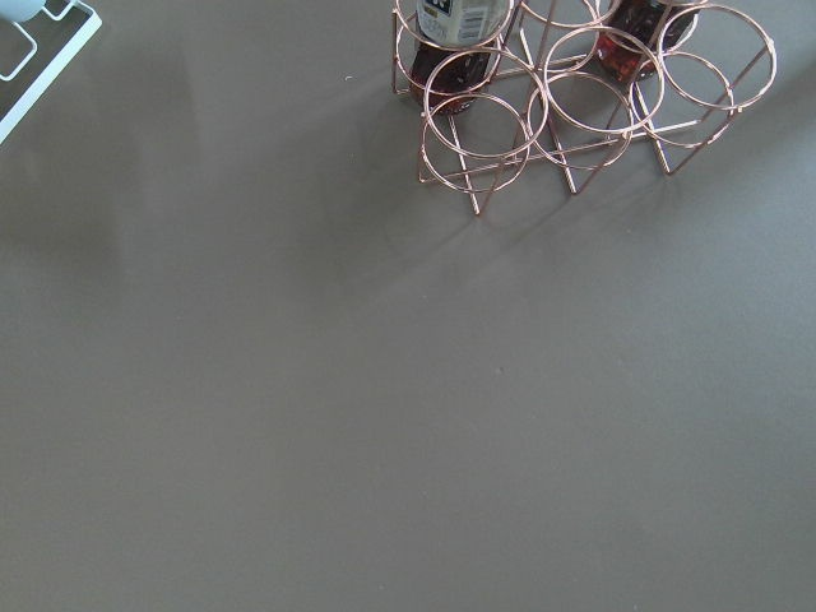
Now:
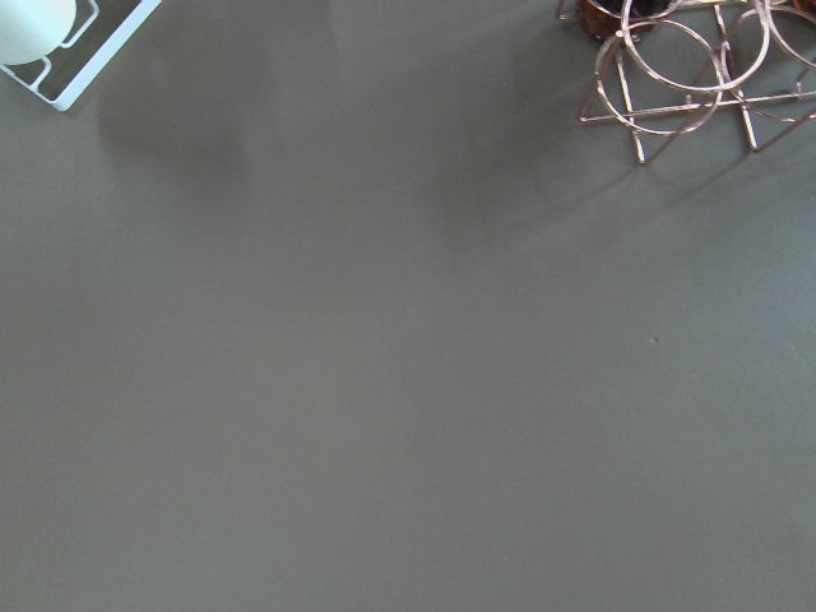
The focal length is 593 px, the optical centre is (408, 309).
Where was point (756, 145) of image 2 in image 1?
[575, 189]
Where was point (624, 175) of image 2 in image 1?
[463, 226]
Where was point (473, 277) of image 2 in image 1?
[337, 329]
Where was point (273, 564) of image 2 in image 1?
out of view
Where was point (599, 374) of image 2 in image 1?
[456, 405]
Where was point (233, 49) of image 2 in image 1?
[103, 142]
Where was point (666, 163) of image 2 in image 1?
[499, 212]
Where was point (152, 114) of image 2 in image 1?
[29, 208]
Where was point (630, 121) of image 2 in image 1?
[465, 178]
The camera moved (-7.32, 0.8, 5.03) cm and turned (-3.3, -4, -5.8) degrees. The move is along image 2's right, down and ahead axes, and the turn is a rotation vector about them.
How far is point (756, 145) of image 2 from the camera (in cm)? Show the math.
Same point in image 1: (575, 189)
Lens distortion: small
Corrected for the turn = (575, 189) rotated by (3.3, 4, 5.8) degrees = (637, 170)
Parallax in x = 637 − 756 = -119 px
Pixels from centre = 637 − 408 = 229 px
Depth = (focal length × move right − pixels from centre × move ahead) / parallax = (593 × (-7.32) − 229 × 5.03) / (-119) = (-4340.76 − 1151.87) / (-119) = -5492.63 / (-119) = 46.2 cm
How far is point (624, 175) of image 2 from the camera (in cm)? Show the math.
Same point in image 1: (463, 226)
Lens distortion: small
Corrected for the turn = (463, 226) rotated by (3.3, 4, 5.8) degrees = (516, 198)
Parallax in x = 516 − 624 = -108 px
Pixels from centre = 516 − 408 = 108 px
Depth = (focal length × move right − pixels from centre × move ahead) / parallax = (593 × (-7.32) − 108 × 5.03) / (-108) = (-4340.76 − 543.24) / (-108) = -4884 / (-108) = 45.2 cm
